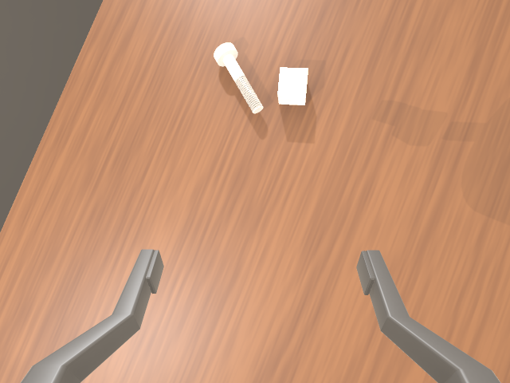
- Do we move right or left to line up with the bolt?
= left
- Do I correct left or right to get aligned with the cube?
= right
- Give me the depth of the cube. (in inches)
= 11.3
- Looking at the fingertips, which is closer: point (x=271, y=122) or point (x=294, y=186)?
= point (x=294, y=186)
